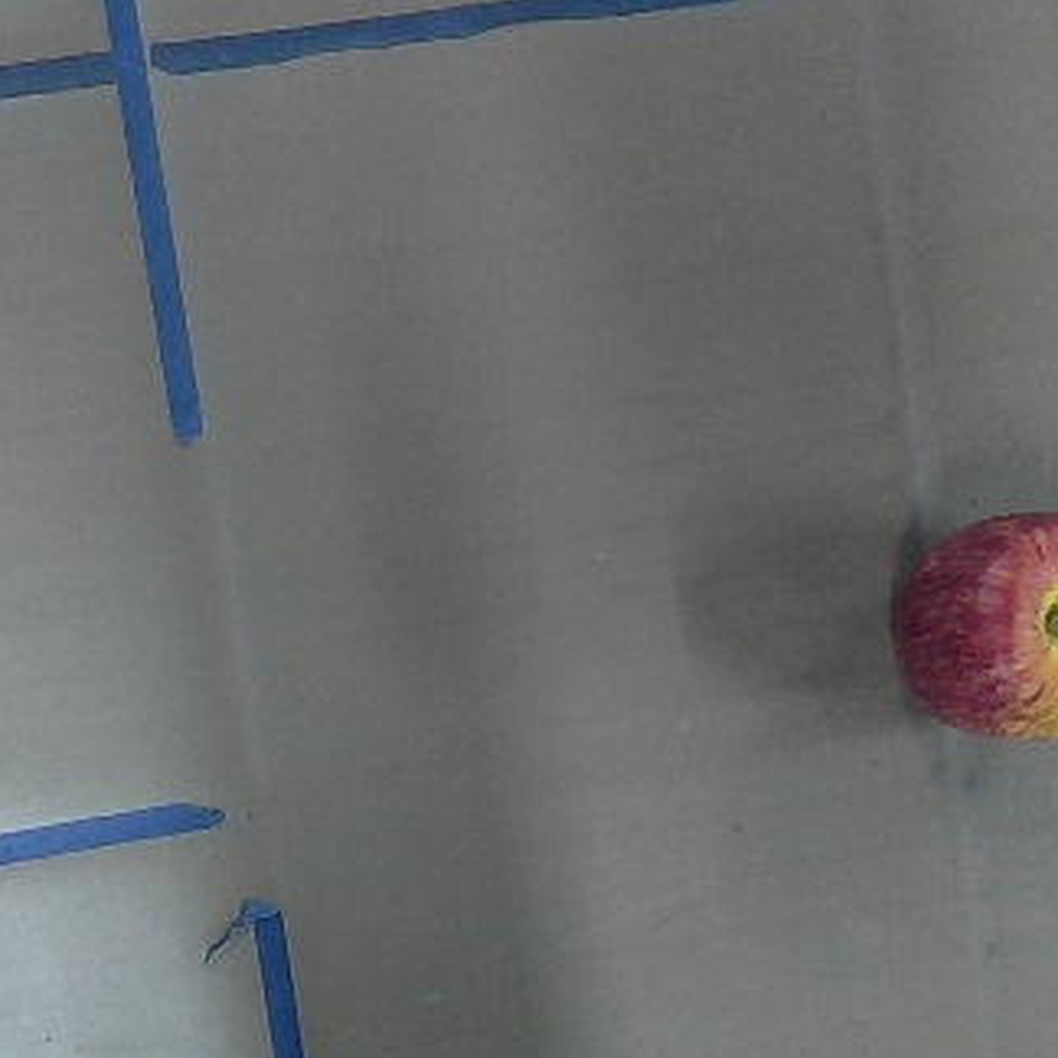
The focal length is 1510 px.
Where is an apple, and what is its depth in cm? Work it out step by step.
Position in the image: (1026, 612)
Opposite edges: (1023, 514), (1023, 736)
Size in the image = 736 - 514 = 222 px
Actual size ≈ 6.8 cm
Depth = focal length * actual size / size in the image = 1510 * 6.8 / 222 = 46.3 cm
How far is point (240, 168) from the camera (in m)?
0.481
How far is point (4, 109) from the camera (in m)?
0.474
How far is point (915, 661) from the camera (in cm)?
47.3
